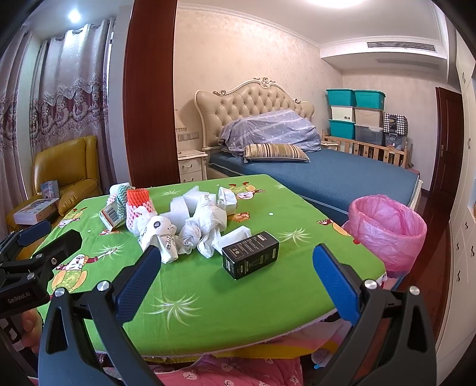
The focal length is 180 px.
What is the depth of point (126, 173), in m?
1.513
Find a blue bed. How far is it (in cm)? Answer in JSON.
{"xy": [321, 175], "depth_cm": 115.3}
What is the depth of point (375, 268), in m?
0.238
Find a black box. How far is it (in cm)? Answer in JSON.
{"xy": [250, 254], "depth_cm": 25.9}
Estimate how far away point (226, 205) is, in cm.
39.8
